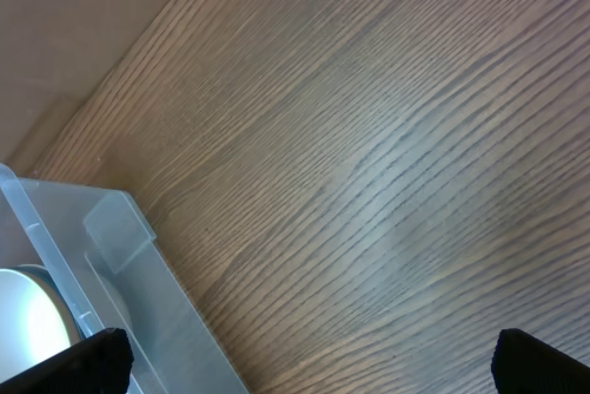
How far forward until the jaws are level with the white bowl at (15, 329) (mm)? approx. 227 millimeters
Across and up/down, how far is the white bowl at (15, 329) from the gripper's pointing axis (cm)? left 29.8 centimeters, down 19.9 centimeters
